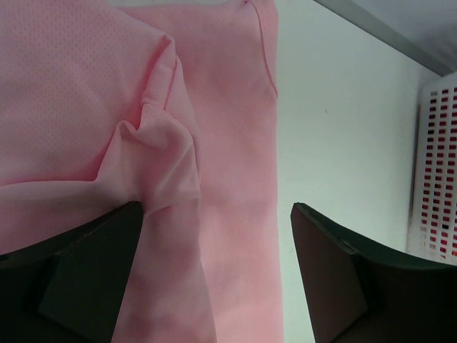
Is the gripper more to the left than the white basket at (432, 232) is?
yes
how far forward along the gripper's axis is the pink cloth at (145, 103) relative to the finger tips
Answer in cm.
3.3 cm
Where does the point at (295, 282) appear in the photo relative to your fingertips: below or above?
below
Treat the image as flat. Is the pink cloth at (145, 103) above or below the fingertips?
above
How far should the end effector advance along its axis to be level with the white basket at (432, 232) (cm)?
10.0 cm
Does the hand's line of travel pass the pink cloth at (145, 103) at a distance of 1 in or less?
no
